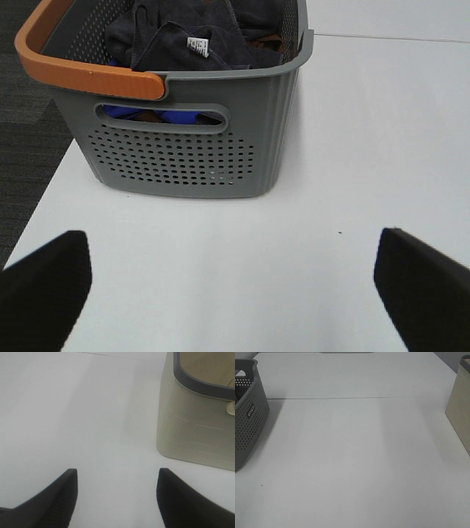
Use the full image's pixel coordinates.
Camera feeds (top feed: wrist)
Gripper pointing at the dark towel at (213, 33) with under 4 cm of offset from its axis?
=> No
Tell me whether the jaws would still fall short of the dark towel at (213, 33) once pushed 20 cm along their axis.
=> Yes
